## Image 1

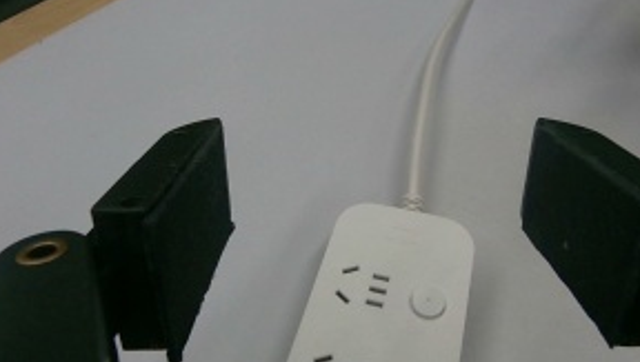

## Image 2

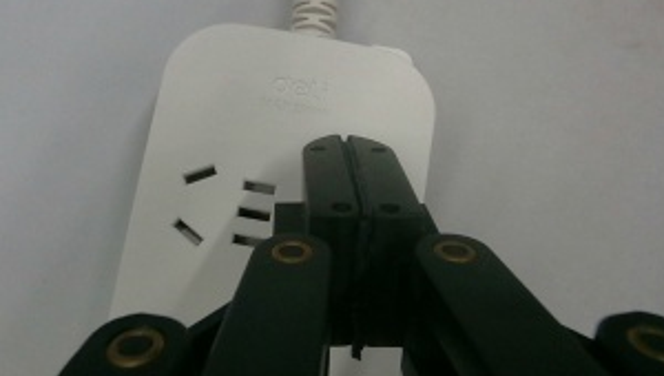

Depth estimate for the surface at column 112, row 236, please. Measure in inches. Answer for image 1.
Relative to the camera, the surface at column 112, row 236 sits at a depth of 3.0 inches.
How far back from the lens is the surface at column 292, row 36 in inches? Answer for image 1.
The camera sees the surface at column 292, row 36 at a depth of 15.6 inches.
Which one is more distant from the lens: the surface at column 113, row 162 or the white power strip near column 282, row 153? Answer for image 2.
Given the surface at column 113, row 162 and the white power strip near column 282, row 153, the farther one from the lens is the surface at column 113, row 162.
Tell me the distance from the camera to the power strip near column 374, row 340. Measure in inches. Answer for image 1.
The power strip near column 374, row 340 has a depth from the camera of 7.9 inches.
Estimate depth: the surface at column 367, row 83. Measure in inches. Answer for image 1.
The picture puts the surface at column 367, row 83 at a depth of 13.8 inches.
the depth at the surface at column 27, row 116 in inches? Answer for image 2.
The camera sees the surface at column 27, row 116 at a depth of 5.7 inches.
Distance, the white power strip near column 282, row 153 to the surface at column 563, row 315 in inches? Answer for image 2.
The distance from the white power strip near column 282, row 153 to the surface at column 563, row 315 is 3.9 inches.
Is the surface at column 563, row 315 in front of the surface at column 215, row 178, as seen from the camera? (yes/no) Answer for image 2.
no
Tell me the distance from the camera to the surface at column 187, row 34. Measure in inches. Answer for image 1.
The surface at column 187, row 34 appears at a camera distance of 16.1 inches.
